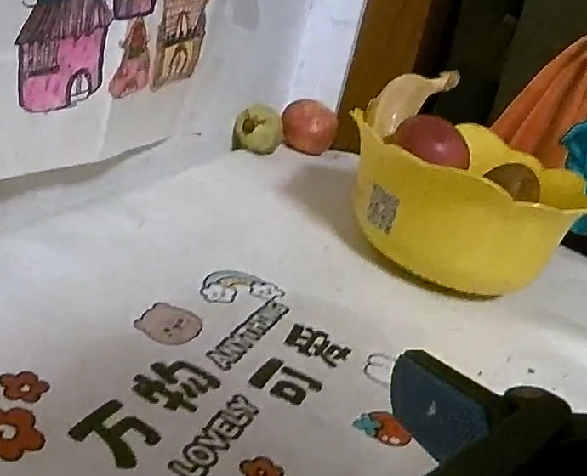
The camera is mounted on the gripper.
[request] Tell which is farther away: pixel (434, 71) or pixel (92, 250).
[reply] pixel (434, 71)
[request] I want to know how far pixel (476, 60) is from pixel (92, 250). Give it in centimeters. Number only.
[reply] 76
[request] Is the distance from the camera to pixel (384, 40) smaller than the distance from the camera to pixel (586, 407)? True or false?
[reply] False
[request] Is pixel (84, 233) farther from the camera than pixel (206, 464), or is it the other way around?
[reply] pixel (84, 233)
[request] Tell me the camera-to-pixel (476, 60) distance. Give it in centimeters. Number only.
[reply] 95
